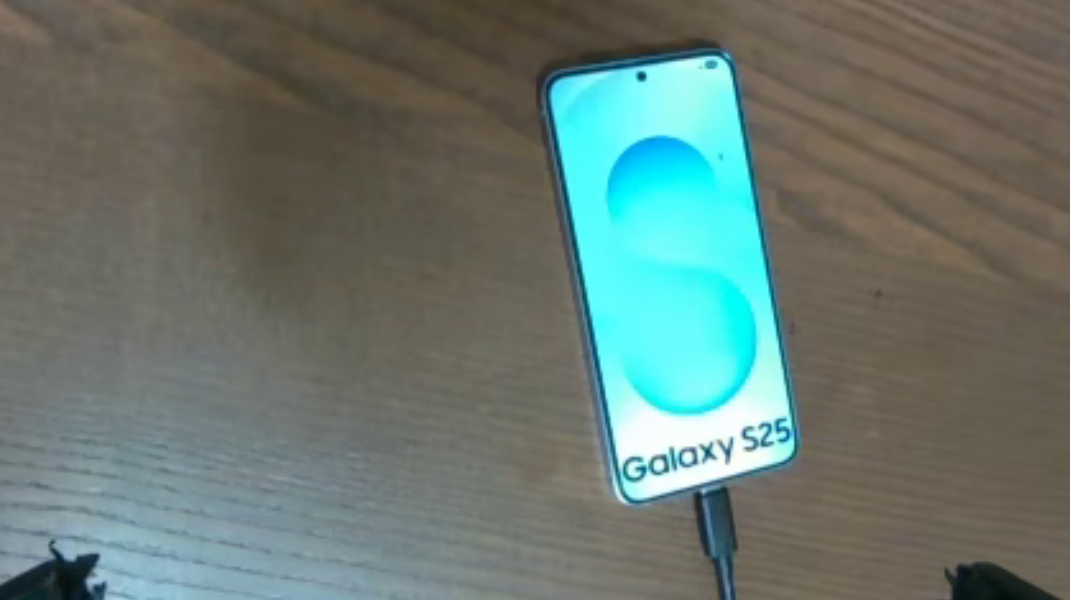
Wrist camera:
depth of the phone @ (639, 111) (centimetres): 27.4
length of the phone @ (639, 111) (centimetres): 14.6
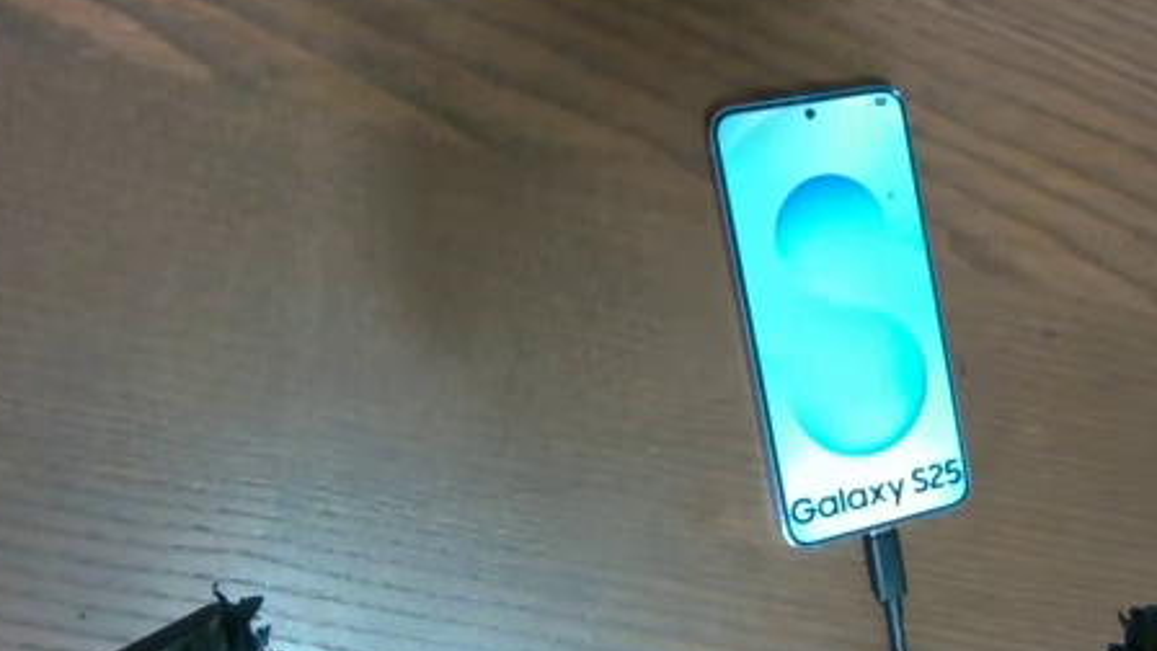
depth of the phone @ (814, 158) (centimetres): 27.4
